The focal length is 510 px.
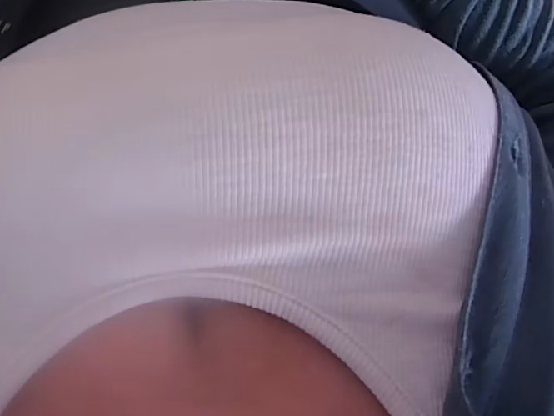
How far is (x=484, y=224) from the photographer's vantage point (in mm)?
163

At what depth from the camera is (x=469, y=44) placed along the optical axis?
260 mm

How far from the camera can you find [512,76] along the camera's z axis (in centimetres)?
26.1

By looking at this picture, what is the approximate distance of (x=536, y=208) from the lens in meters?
0.18

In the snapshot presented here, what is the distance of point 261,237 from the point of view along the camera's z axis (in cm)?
15.3

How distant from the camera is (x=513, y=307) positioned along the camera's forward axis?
0.15 m
